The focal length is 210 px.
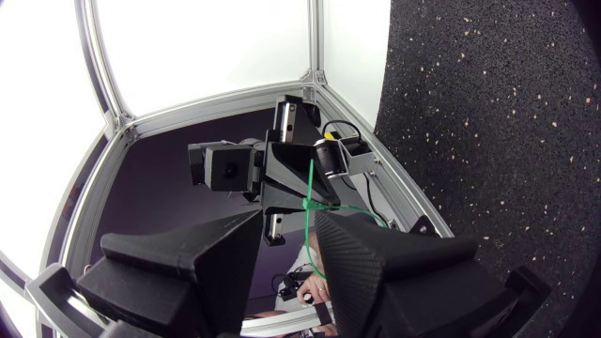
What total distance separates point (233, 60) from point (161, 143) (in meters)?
1.60

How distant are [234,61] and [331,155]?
0.47 meters

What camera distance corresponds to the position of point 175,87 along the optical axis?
63.4 centimetres

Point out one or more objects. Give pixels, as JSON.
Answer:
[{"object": "tie", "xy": [308, 202]}]

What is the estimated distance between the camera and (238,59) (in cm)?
64.3

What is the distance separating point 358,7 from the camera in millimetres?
386

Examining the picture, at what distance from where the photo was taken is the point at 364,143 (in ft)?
1.50

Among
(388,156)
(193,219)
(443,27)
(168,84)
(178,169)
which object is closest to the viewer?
(443,27)

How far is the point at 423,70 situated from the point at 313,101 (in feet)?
1.63

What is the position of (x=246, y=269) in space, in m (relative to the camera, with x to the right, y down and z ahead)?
(-0.018, 0.045, 0.076)

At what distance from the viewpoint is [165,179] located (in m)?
1.59

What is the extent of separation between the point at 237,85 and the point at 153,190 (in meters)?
1.38

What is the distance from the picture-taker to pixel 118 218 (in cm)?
133.5

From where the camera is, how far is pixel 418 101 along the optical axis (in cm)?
29.8

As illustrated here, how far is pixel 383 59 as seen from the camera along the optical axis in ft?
1.22

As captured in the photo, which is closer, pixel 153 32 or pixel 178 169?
pixel 153 32

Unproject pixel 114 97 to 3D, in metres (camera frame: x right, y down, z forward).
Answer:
(-0.624, -0.215, 0.532)

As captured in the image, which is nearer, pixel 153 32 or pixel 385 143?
pixel 385 143
